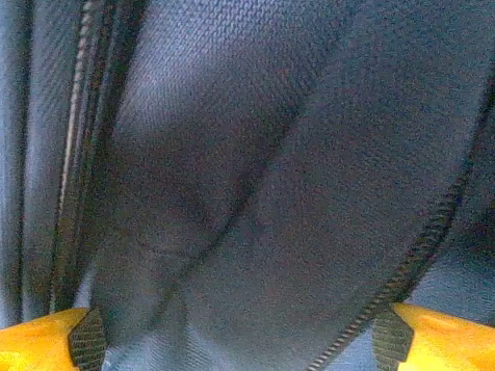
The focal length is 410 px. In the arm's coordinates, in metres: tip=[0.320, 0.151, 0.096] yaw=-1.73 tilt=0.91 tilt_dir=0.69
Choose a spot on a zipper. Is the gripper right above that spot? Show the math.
Zipper: pixel (419, 259)
Going straight down, the gripper lands at: (254, 322)
Offset right in the image ≈ 0.033 m
Offset up in the image ≈ 0.015 m
Image right, in the arm's axes = (cos(yaw), sin(yaw)) = (cos(-1.73), sin(-1.73)) = (-0.159, -0.987)
Image up, in the arm's axes = (-sin(yaw), cos(yaw)) = (0.987, -0.159)
Move = offset right × image right + offset up × image up = 0.033 × (-0.159, -0.987) + 0.015 × (0.987, -0.159) = (0.010, -0.035) m
New position = tip + move = (0.320, 0.151) + (0.010, -0.035) = (0.330, 0.116) m
Distance to move = √(0.010² + (-0.035)²) = 0.036 m
Lined up (within 0.02 m)? 0.036 ≥ 0.02, so no
